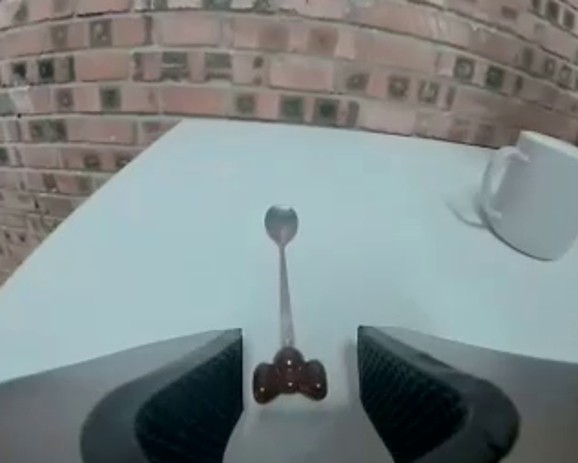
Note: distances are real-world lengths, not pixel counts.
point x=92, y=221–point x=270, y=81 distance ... 362 millimetres.
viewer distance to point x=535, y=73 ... 398 millimetres.
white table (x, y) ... x=416, y=268
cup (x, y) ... x=547, y=192
